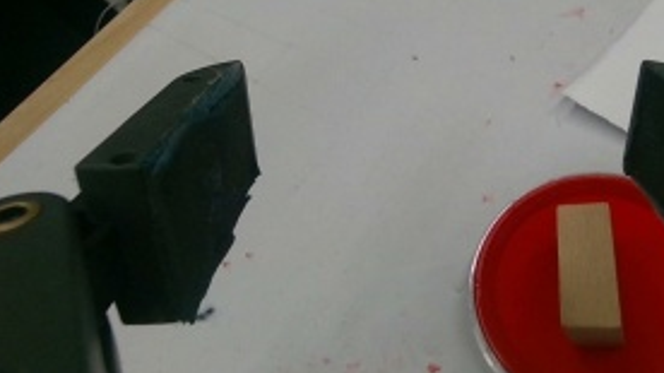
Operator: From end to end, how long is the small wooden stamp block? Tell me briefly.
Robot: Roughly 37 millimeters.
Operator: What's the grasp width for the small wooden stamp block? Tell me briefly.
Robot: Around 14 millimeters, I'd say.
